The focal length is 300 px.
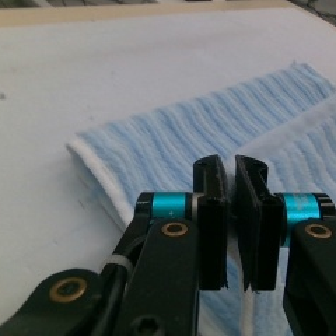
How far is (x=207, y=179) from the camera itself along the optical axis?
9.2cm

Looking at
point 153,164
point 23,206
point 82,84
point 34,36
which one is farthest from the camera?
point 34,36

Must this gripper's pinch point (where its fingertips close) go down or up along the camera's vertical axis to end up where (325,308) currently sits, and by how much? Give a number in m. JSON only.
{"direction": "down", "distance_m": 0.019}

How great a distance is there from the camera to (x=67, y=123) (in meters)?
0.204

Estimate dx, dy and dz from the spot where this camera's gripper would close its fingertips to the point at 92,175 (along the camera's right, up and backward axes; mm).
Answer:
(-60, 3, -56)

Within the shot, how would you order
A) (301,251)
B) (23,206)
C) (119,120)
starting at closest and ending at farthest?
(301,251) → (23,206) → (119,120)

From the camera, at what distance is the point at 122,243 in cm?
7.6

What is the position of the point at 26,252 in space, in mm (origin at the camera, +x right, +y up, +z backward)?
(-63, -38, -142)

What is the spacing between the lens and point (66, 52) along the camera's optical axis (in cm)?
26.4

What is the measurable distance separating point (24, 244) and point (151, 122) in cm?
10.8

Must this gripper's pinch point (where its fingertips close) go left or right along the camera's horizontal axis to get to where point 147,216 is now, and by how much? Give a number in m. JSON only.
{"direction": "left", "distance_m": 0.026}

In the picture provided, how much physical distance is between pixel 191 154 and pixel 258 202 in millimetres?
126

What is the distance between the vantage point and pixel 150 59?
11.19 inches

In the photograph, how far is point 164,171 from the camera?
189 millimetres

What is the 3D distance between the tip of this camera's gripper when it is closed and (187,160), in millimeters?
89

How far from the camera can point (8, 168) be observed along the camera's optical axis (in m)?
0.171

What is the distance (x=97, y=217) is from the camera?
0.159 m

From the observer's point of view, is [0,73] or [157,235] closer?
[157,235]

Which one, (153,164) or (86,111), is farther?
(86,111)

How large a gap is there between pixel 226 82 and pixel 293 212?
0.740 feet

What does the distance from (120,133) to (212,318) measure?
5.01 inches

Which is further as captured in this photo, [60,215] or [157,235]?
[60,215]

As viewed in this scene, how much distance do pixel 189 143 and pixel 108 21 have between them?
0.630ft

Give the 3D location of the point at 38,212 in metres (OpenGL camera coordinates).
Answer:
(-0.063, -0.022, -0.156)

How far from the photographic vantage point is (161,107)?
0.774 ft

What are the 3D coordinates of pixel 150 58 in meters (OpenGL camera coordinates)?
(-0.016, 0.102, -0.285)

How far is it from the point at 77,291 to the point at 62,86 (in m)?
0.201
